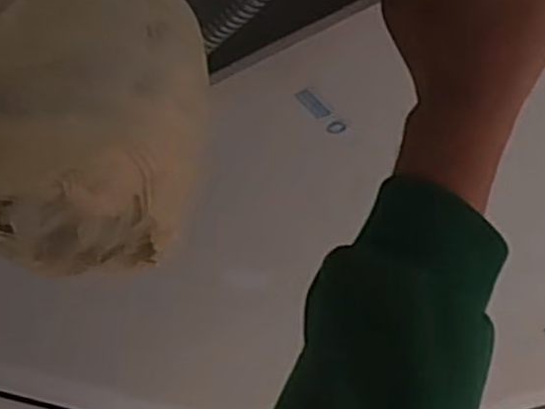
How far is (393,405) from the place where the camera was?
30.5cm

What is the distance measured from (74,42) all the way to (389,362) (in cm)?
16.9

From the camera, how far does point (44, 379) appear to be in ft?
2.992

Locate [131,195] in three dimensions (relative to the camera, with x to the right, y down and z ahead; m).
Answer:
(-0.045, -0.003, 0.257)

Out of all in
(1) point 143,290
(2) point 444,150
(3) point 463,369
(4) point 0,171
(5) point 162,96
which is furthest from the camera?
(1) point 143,290

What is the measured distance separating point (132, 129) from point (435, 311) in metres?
0.148

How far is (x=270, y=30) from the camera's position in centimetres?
49.7

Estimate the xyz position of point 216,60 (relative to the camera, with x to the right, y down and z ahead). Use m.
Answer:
(-0.033, -0.084, 0.465)

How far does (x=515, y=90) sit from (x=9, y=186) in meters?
0.244

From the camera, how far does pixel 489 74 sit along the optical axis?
373mm

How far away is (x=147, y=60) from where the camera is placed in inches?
10.17

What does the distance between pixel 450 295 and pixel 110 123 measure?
0.531 feet

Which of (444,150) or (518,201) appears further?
(518,201)

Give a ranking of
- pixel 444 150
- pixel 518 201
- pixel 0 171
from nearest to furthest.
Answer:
pixel 0 171 < pixel 444 150 < pixel 518 201

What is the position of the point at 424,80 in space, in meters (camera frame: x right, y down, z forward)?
(0.078, -0.063, 0.401)

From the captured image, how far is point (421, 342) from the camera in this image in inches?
12.44

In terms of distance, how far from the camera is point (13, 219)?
0.243 m

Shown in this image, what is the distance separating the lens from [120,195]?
0.827 ft

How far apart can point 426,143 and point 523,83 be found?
0.055 m

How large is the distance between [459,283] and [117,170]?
15.9 cm

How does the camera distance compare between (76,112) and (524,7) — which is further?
(524,7)

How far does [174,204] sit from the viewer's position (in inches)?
10.89

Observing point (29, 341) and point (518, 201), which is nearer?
point (29, 341)
